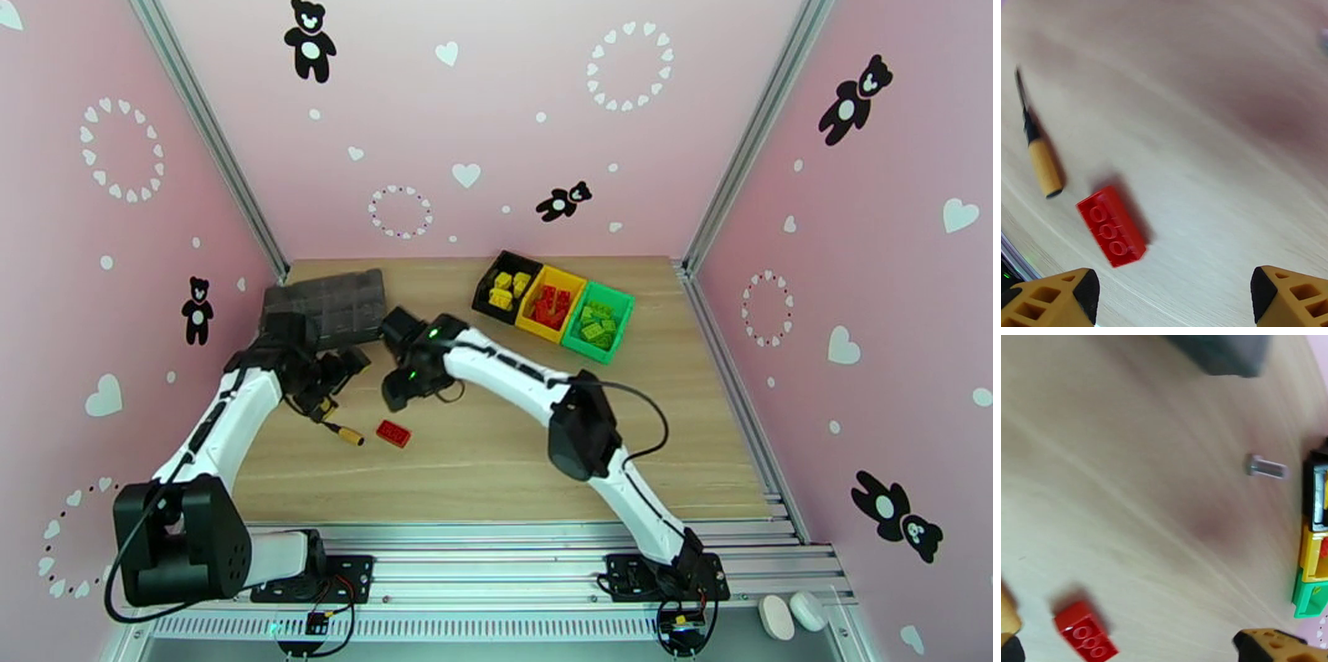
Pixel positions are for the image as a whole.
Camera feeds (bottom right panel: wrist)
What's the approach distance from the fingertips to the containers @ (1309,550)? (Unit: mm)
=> Close to 253 mm.
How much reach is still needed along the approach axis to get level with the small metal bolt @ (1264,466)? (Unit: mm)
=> About 187 mm.
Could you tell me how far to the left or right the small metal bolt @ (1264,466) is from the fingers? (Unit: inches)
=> It's 5.6 in to the right.
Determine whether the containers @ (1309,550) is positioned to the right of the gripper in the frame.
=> yes
